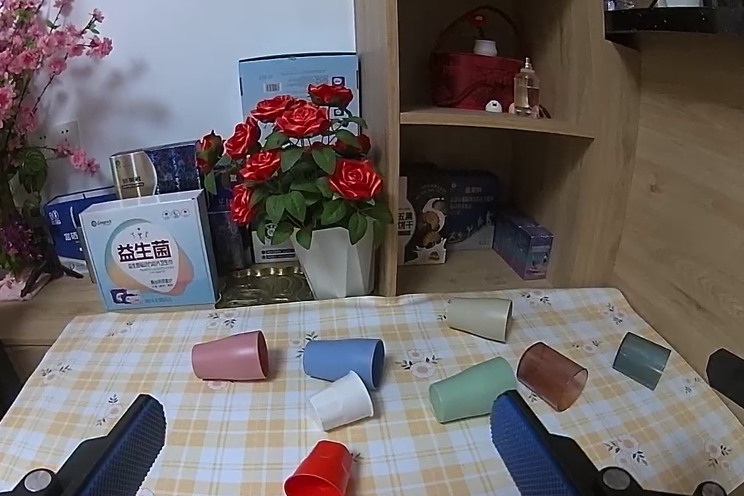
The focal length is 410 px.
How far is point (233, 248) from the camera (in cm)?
93.9
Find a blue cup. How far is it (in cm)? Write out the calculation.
Position in the image: (326, 359)
Edges: (303, 364), (384, 364)
Size in pixels = 384 − 303 = 81 px
True size ≈ 11.7 cm
Depth = focal length × true size ÷ size in pixels = 410 × 11.7 ÷ 81 = 59.2 cm
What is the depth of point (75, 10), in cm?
74.8
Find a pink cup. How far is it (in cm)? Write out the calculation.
Position in the image: (238, 357)
Edges: (227, 336), (232, 381)
Size in pixels = √((232 − 227)² + (381 − 336)²) = 45 px
True size ≈ 6.5 cm
Depth = focal length × true size ÷ size in pixels = 410 × 6.5 ÷ 45 = 59.2 cm
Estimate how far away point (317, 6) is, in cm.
81.1
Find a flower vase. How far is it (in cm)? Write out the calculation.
Position in the image: (336, 268)
Edges: (302, 266), (372, 258)
Size in pixels = √((372 − 302)² + (266 − 258)²) = 70 px
True size ≈ 13.1 cm
Depth = focal length × true size ÷ size in pixels = 410 × 13.1 ÷ 70 = 76.7 cm
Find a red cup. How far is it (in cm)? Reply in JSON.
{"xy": [308, 484], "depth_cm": 39.5}
